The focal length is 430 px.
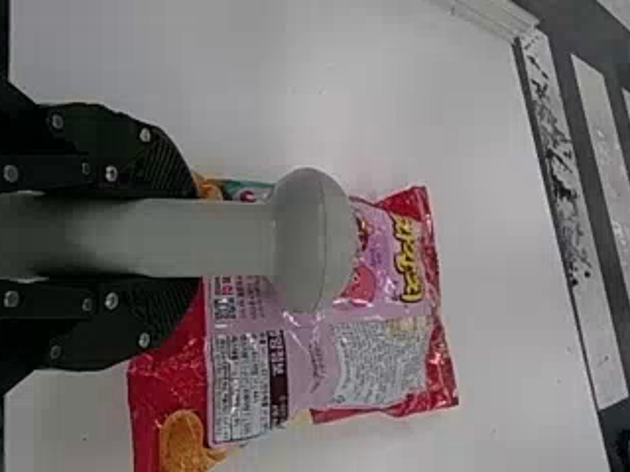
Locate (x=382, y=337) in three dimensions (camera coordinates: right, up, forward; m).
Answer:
(0.046, -0.068, 0.285)

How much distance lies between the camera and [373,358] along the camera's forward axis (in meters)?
0.28

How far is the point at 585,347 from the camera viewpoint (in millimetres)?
2113

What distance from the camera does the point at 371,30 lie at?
43.7 centimetres

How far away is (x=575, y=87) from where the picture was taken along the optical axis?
2.83 meters

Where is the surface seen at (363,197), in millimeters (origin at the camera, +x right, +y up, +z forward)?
(43, 34, 378)

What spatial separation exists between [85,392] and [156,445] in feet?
0.17

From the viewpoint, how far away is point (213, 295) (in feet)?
0.73

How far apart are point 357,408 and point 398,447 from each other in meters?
0.09

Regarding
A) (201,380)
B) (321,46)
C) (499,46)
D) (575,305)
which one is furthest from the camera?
(575,305)

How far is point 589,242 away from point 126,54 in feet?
8.99

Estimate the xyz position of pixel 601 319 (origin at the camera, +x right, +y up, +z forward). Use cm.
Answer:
(157.8, -46.1, 228.1)

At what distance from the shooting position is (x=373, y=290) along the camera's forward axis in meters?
0.29

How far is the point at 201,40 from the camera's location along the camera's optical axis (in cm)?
31.8

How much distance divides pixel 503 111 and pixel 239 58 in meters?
0.38

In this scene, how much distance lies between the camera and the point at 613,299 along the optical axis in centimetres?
242.9

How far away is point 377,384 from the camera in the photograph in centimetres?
27.5

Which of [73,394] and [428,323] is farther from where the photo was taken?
[428,323]

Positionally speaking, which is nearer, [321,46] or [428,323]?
[428,323]

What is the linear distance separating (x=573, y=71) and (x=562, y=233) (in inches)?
54.42

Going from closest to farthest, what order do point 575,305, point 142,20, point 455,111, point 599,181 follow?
point 142,20 < point 455,111 < point 575,305 < point 599,181

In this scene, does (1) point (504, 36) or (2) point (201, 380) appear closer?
(2) point (201, 380)

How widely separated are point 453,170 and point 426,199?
4.79 inches
